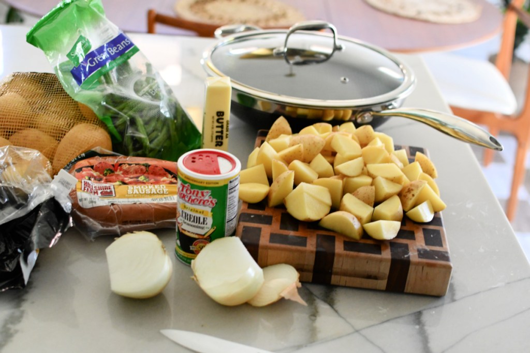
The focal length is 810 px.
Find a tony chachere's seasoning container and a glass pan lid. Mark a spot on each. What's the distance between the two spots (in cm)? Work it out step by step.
Tony chachere's seasoning container: at (205, 199), depth: about 87.5 cm
Glass pan lid: at (309, 68), depth: about 118.5 cm
Difference in the image plane: about 22.6 cm
Depth difference = 118.5 - 87.5 = 31.0 cm
Distance = sqrt(difference in the image plane^2 + depth difference^2) = sqrt(22.6^2 + 31.0^2) = 38.4 cm
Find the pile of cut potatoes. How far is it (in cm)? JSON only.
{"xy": [340, 179], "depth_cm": 97.6}
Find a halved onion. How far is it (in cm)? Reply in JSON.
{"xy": [227, 271], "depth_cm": 86.7}
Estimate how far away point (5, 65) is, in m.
1.324
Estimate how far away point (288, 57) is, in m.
1.206
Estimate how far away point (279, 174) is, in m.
0.974
